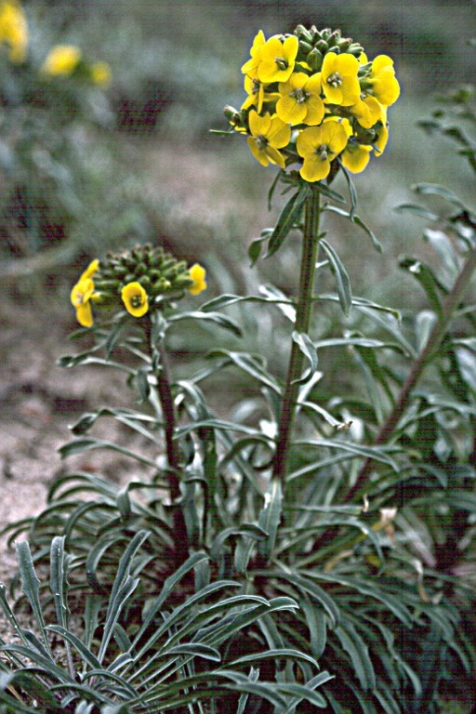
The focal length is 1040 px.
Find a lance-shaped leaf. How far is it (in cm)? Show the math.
Position in the image: (271, 518)
Opposite edges: (266, 558), (276, 480)
Size in pixels = √((276 − 266)² + (558 − 480)²) = 79 px
Real size ≈ 2.7 cm
Distance = focal length × real size ÷ size in pixels = 1040 × 2.7 ÷ 79 = 35.5 cm
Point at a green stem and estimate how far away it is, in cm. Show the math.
Position in the image: (298, 327)
Opposite edges: (282, 486), (315, 191)
Size in pixels = √((315 − 282)² + (486 − 191)²) = 297 px
Real size ≈ 10.2 cm
Distance = focal length × real size ÷ size in pixels = 1040 × 10.2 ÷ 297 = 35.7 cm
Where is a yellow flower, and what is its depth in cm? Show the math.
Position in the image: (320, 149)
Opposite edges: (304, 179), (335, 121)
Size in pixels = √((335 − 304)² + (179 − 121)²) = 66 px
Real size ≈ 2.0 cm
Distance = focal length × real size ÷ size in pixels = 1040 × 2.0 ÷ 66 = 31.5 cm
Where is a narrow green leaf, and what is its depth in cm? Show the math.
Position in the image: (32, 587)
Opposite edges: (21, 541), (49, 655)
Size in pixels = √((49 − 21)² + (655 − 541)²) = 117 px
Real size ≈ 3.8 cm
Distance = focal length × real size ÷ size in pixels = 1040 × 3.8 ÷ 117 = 33.8 cm
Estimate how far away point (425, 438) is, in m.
0.422
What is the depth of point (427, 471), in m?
0.421
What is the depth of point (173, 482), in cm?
38.5
